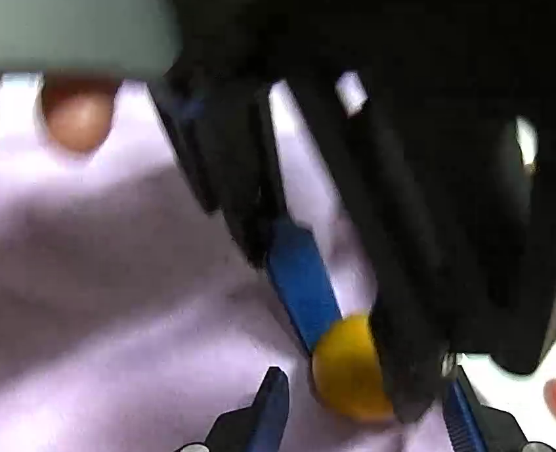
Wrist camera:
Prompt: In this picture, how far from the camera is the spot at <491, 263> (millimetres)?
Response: The depth is 64 millimetres.

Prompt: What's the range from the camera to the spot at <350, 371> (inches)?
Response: Estimated at 5.0 inches.

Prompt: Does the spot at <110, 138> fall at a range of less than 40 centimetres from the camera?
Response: yep

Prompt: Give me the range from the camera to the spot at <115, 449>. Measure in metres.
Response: It's about 0.113 metres away.

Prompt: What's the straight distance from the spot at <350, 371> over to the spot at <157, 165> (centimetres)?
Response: That's roughly 13.9 centimetres.

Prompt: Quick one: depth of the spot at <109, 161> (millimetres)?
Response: 197 millimetres from the camera.

